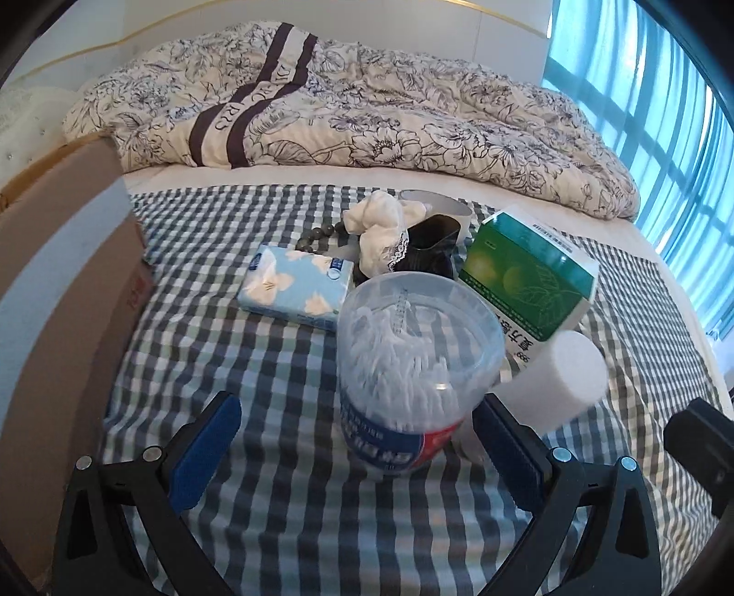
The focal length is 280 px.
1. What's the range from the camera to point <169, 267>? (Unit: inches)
8.9 in
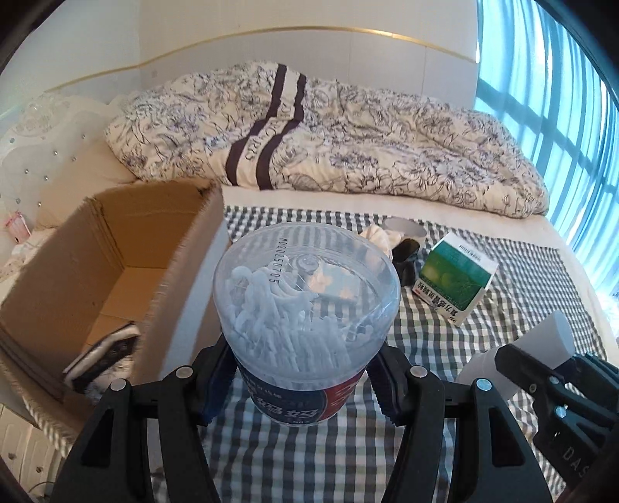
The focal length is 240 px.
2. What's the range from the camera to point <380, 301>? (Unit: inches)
3.0 in
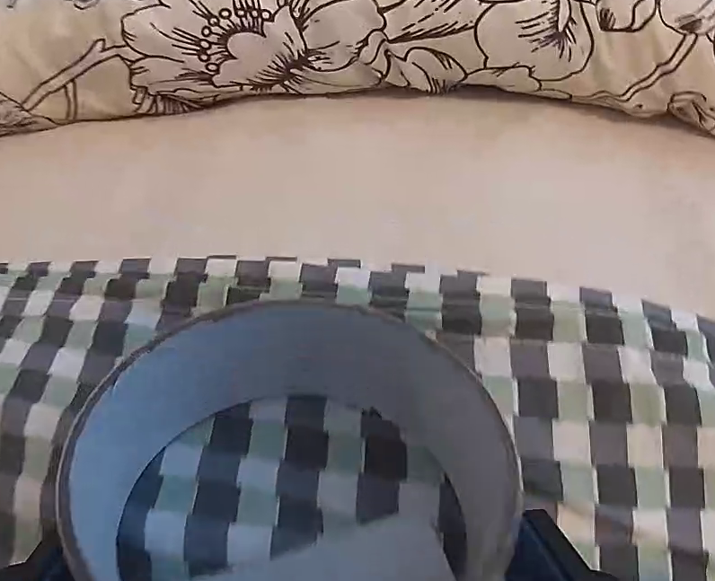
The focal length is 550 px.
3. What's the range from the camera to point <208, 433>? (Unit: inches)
4.9 in
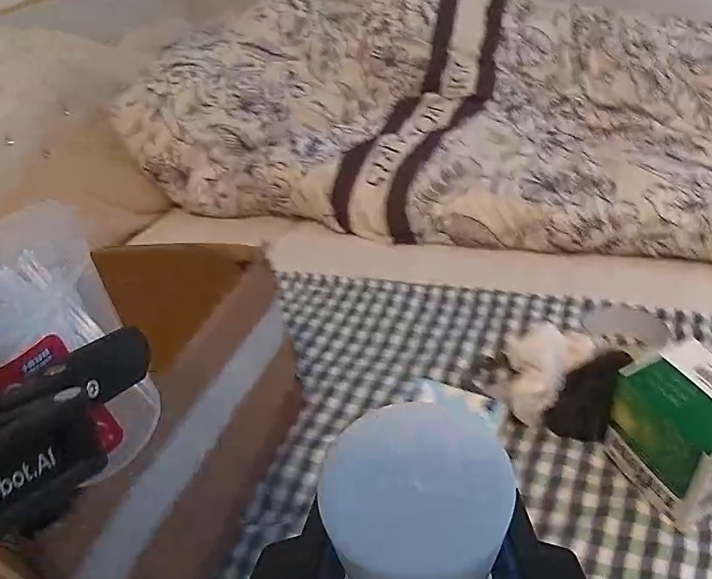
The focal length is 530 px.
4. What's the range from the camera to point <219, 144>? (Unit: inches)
35.5 in
